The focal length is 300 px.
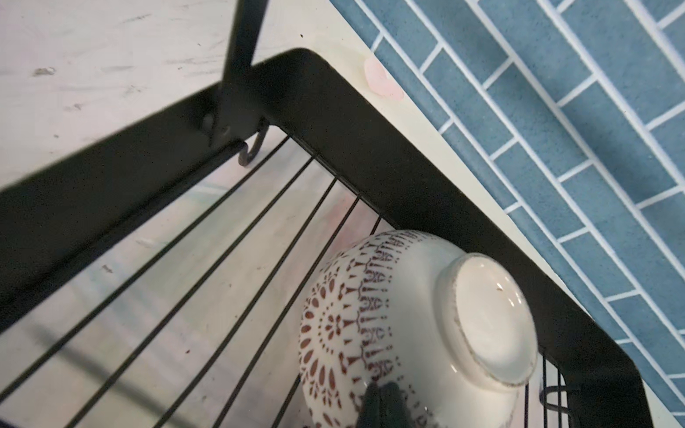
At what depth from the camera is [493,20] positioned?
279 millimetres

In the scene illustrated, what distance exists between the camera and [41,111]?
155 mm

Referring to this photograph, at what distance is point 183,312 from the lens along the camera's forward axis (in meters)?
0.138

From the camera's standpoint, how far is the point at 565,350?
20.6 cm

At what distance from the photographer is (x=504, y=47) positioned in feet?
0.924

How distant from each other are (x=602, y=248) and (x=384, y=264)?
33.3 centimetres

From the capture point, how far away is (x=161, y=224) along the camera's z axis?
0.500 ft

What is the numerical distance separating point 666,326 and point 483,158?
0.276 metres

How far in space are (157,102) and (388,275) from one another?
161mm

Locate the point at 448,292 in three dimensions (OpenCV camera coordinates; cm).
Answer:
(3.8, 2.6, 10.1)

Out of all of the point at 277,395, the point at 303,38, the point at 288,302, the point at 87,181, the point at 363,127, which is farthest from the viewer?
the point at 303,38

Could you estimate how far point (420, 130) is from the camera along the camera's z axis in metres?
0.306

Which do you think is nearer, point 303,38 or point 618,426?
point 618,426

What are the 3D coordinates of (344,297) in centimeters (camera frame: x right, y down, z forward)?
(0.2, 3.1, 11.4)

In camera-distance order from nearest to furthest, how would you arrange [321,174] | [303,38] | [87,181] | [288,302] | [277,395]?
1. [87,181]
2. [277,395]
3. [288,302]
4. [321,174]
5. [303,38]

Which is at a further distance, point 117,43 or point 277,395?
point 117,43

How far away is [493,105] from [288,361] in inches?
12.12

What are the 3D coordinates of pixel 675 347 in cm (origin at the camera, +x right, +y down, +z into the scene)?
(39.0, 14.6, 29.4)

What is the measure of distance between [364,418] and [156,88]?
19.6 cm

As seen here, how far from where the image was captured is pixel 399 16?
0.332m

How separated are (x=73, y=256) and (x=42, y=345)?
0.031 metres

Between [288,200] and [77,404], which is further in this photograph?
[288,200]

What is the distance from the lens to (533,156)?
30.5 centimetres
